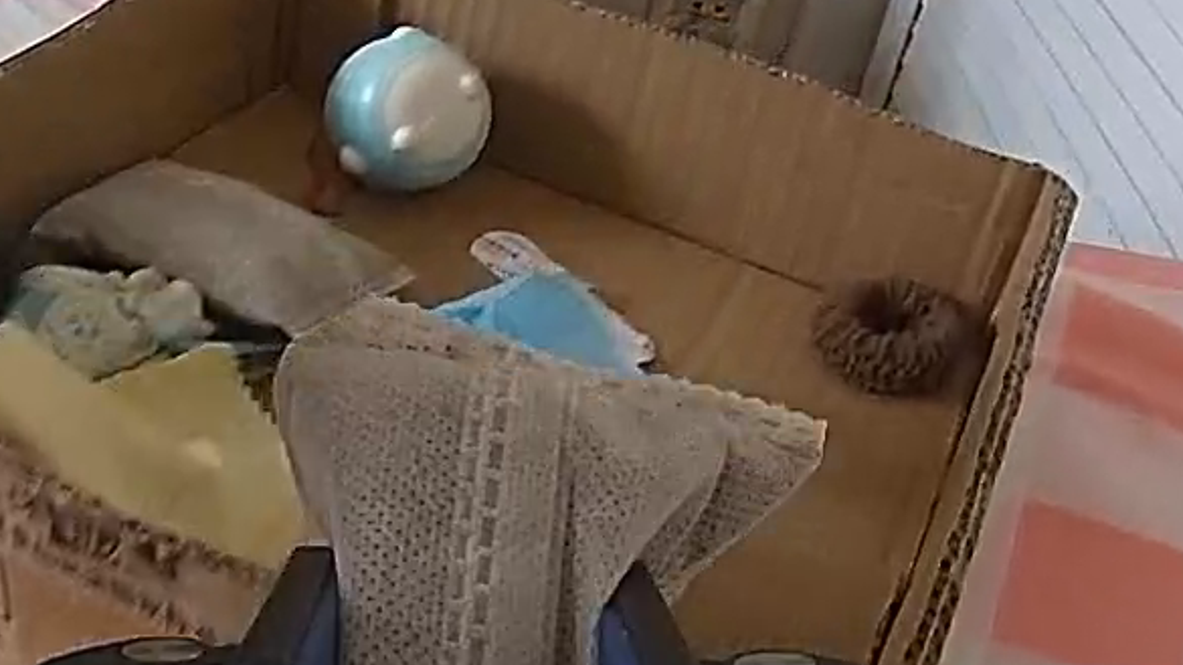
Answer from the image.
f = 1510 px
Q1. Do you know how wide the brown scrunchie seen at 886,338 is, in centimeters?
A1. I'd estimate 4.2 centimeters.

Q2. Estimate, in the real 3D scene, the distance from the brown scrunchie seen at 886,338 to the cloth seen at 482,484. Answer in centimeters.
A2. Just about 26.5 centimeters.

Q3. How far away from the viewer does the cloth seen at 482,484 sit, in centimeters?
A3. It's roughly 15.3 centimeters from the lens.

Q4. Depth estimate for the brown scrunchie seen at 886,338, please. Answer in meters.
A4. It's about 0.395 meters away.

